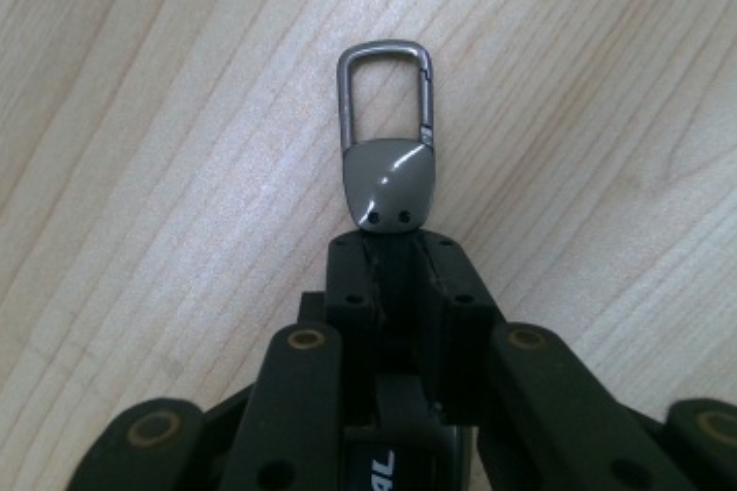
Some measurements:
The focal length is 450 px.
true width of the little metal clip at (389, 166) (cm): 2
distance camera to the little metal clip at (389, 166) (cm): 8
